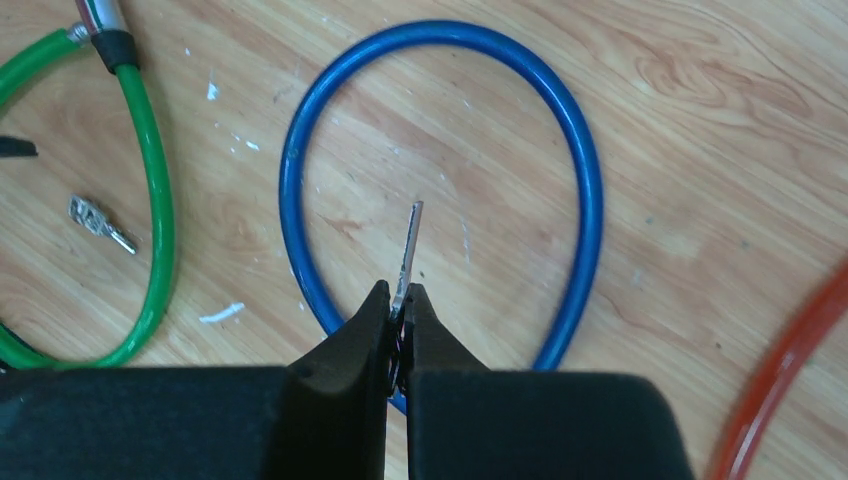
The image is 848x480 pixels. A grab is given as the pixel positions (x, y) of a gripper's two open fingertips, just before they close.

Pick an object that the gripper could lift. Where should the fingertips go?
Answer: [[391, 247], [438, 236]]

